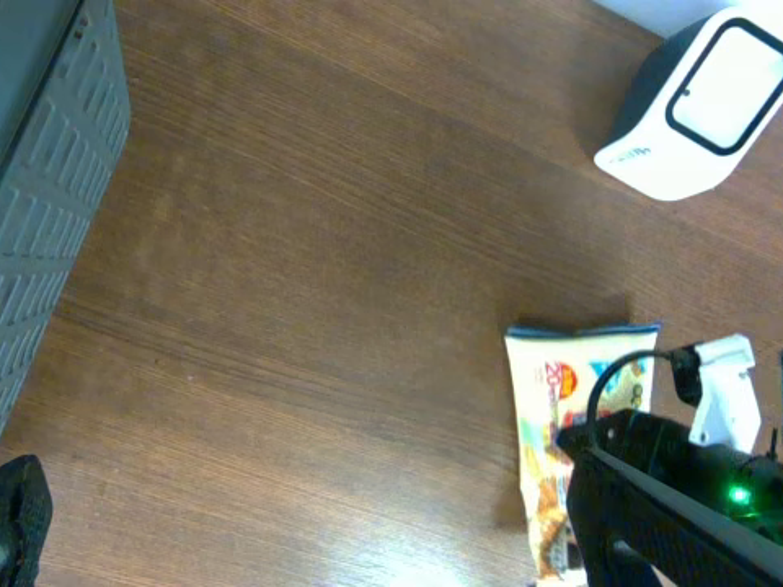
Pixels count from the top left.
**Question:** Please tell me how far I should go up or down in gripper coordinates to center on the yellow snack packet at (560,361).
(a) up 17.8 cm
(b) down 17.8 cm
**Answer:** (b) down 17.8 cm

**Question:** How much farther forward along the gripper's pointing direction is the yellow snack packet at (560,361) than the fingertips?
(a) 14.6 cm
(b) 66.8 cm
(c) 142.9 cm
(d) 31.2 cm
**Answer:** (d) 31.2 cm

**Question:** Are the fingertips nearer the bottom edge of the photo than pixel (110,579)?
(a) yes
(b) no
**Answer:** (b) no

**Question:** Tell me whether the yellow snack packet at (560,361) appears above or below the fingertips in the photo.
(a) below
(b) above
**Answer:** (b) above

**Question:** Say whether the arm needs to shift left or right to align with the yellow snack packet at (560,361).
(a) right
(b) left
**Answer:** (a) right

